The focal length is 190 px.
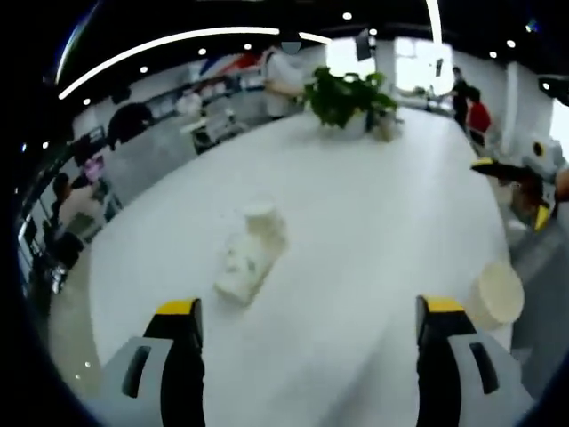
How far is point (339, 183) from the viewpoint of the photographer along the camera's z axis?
0.447 meters

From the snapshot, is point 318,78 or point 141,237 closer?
point 141,237

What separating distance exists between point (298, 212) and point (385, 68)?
5.535 m

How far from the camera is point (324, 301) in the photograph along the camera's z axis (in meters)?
0.235

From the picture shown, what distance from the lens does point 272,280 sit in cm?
26.8

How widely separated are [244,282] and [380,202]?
305 mm

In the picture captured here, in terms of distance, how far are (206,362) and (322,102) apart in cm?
78.1

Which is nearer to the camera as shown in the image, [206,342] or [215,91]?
[206,342]

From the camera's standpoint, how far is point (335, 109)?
0.598m

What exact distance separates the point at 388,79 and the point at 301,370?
5.706m

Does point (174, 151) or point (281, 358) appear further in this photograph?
point (174, 151)

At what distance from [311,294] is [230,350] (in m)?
0.136

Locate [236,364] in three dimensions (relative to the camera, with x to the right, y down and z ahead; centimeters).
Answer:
(-8.5, 18.1, 17.3)

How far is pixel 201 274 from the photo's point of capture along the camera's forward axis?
0.936 feet

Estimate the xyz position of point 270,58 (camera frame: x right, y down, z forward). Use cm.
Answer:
(-25.3, -121.7, 103.4)

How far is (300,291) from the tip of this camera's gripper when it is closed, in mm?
136

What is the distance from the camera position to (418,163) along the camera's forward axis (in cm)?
50.5

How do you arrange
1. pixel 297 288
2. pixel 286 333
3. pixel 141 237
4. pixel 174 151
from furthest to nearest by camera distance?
1. pixel 174 151
2. pixel 141 237
3. pixel 297 288
4. pixel 286 333

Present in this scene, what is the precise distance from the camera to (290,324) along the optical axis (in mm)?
215

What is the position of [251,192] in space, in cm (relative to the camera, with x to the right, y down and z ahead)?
(-13.3, -6.7, 46.3)

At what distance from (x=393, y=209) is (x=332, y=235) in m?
0.143

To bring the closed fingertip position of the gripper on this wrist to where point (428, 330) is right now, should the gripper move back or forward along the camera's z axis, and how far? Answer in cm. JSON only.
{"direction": "back", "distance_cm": 6.2}

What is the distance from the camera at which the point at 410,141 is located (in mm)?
658

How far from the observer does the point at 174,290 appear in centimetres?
26.0

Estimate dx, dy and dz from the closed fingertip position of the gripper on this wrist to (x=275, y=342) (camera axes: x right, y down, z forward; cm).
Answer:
(-3.3, 10.2, 7.3)

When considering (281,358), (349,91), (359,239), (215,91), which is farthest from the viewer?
(215,91)

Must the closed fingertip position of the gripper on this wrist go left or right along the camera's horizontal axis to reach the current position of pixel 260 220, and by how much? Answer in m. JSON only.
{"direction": "left", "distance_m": 0.057}
